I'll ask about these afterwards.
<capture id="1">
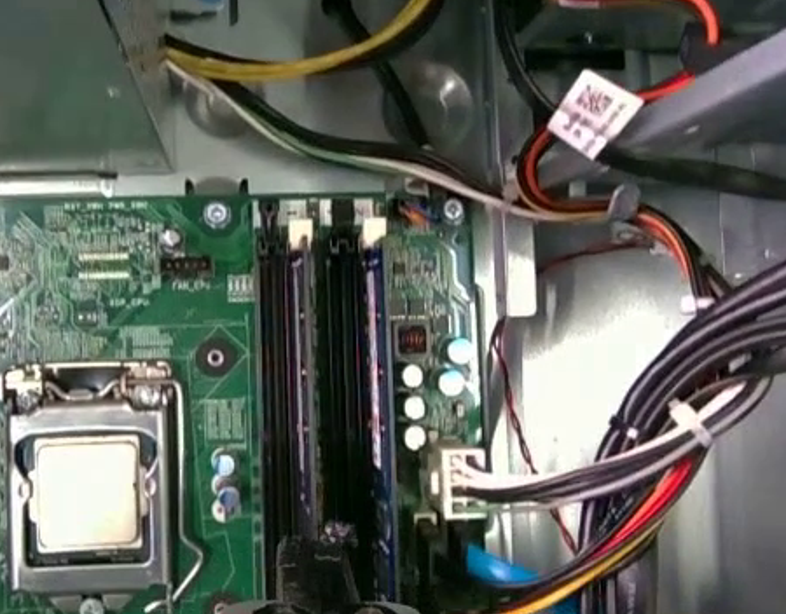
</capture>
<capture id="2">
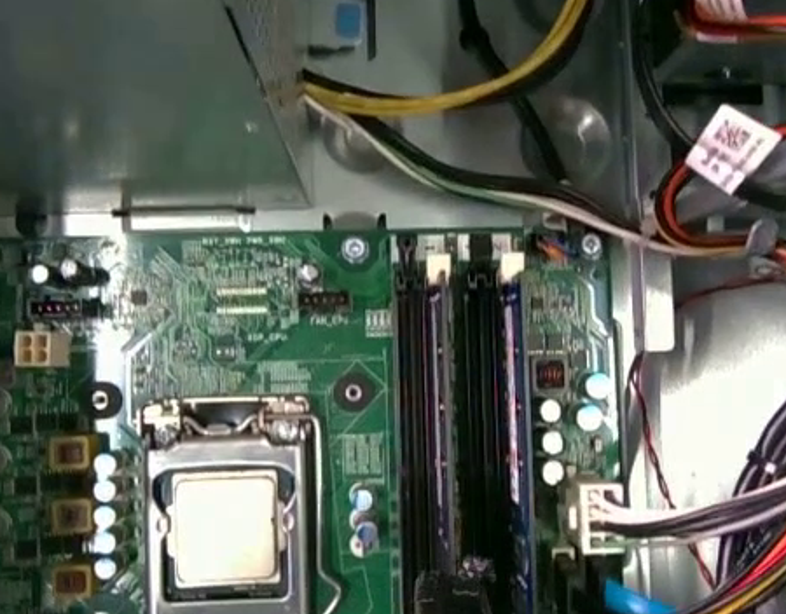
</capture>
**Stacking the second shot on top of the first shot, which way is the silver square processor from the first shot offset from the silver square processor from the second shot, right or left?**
left

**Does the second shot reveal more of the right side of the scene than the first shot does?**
no

